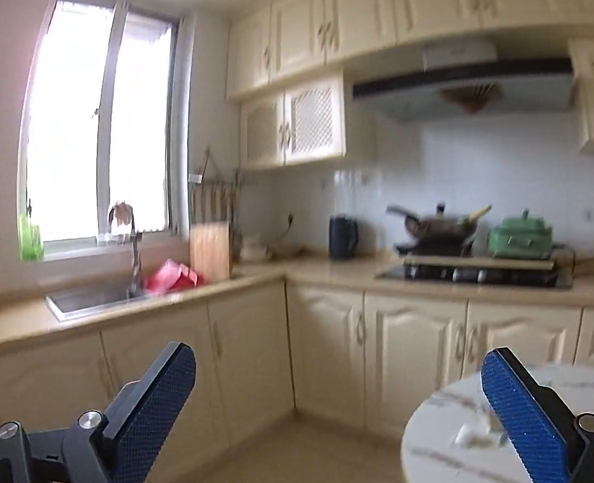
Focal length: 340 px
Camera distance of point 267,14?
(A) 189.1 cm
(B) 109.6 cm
A
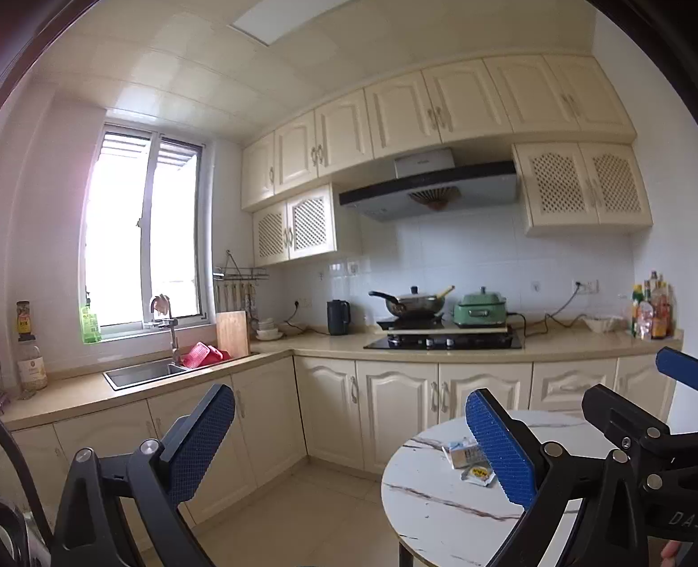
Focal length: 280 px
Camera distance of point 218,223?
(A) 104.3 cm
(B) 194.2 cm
B
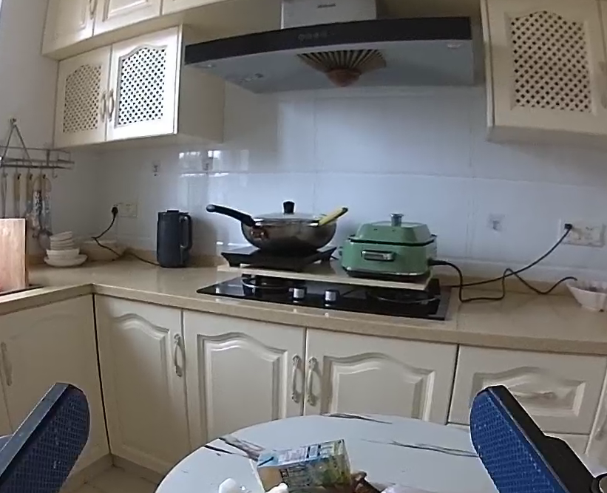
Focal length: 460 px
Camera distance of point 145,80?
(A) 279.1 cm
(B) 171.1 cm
B
